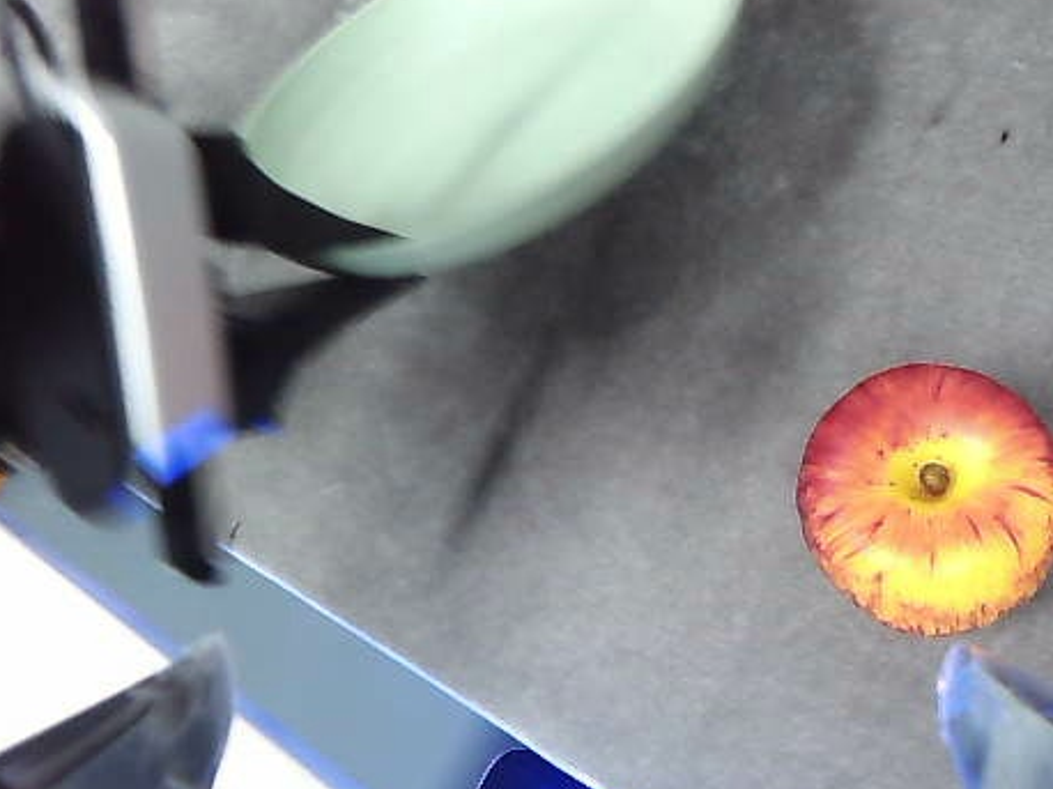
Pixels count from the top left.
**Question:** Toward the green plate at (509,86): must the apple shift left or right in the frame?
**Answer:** Left

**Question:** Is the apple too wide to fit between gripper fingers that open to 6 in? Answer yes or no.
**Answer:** No

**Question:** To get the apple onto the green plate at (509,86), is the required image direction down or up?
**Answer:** Up

